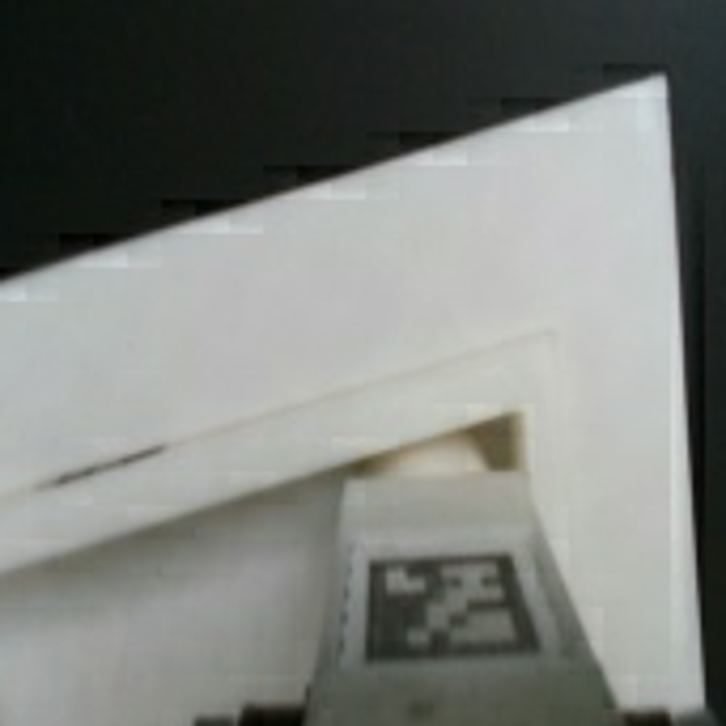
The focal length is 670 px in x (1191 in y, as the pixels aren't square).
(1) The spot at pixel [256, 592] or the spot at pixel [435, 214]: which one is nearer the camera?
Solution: spot at pixel [435, 214]
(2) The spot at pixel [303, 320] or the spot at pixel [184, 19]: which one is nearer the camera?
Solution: spot at pixel [303, 320]
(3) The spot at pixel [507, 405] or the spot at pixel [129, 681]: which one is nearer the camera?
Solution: spot at pixel [507, 405]
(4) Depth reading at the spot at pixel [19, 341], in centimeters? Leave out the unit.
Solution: 12.1
